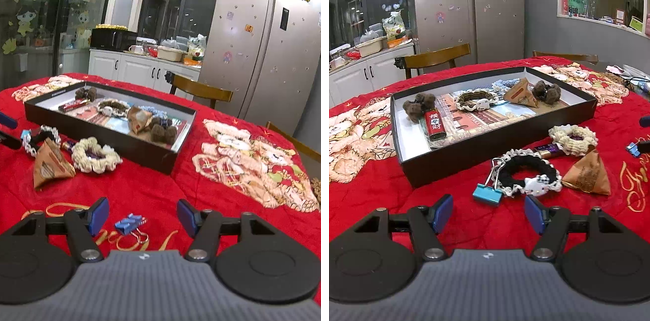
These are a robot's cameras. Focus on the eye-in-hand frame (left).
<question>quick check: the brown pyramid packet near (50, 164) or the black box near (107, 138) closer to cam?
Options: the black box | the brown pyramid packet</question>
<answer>the brown pyramid packet</answer>
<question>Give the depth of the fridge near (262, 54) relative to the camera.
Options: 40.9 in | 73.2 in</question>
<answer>40.9 in</answer>
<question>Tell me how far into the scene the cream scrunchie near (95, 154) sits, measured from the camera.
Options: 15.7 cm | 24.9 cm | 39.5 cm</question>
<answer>24.9 cm</answer>
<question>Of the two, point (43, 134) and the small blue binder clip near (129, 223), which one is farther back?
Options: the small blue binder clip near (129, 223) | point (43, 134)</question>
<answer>point (43, 134)</answer>
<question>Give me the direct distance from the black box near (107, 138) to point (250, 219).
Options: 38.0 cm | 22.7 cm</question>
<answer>22.7 cm</answer>
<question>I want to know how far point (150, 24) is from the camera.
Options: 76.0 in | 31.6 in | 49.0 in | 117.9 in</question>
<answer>76.0 in</answer>
